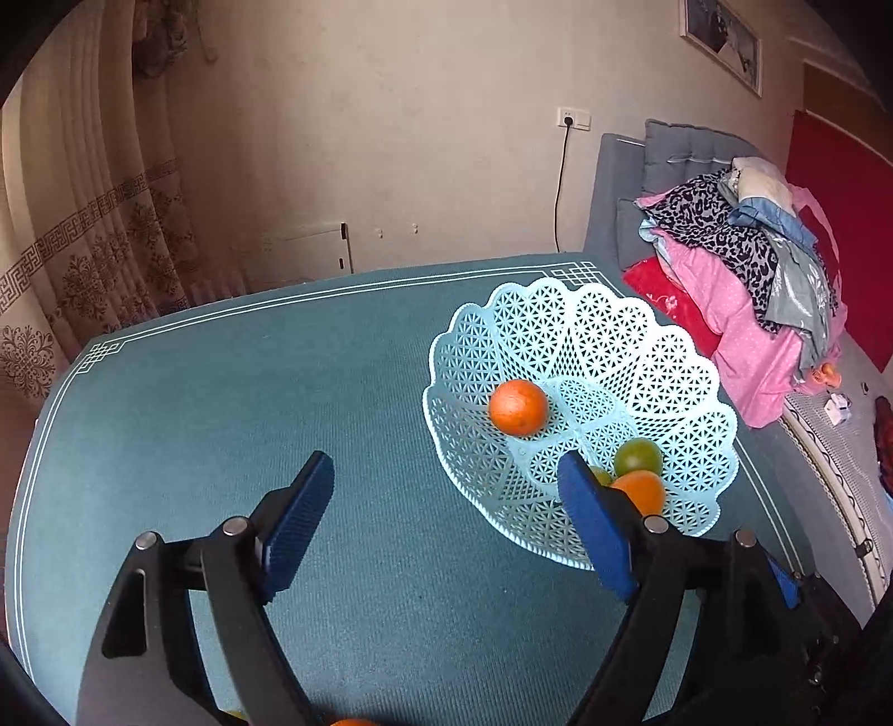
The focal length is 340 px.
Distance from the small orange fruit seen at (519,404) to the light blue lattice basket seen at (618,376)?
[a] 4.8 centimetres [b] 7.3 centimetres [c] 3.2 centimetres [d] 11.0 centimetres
d
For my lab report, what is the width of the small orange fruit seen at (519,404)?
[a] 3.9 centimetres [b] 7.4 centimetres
a
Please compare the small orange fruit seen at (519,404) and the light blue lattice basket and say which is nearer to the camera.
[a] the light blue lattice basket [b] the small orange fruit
b
